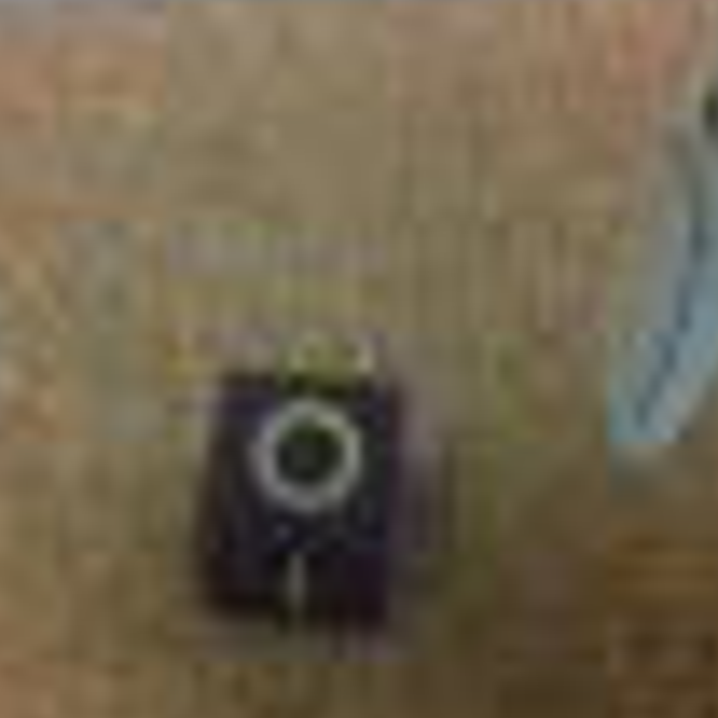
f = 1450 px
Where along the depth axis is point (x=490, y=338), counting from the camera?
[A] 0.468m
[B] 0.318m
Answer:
B
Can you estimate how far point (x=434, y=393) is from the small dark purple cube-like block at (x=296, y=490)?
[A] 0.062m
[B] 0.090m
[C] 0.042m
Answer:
A
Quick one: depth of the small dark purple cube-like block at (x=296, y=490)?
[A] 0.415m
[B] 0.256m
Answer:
B
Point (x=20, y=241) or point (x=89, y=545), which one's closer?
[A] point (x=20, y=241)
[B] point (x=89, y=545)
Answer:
B
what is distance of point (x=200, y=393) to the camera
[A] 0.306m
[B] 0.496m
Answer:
A
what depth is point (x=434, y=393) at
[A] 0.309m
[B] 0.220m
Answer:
A
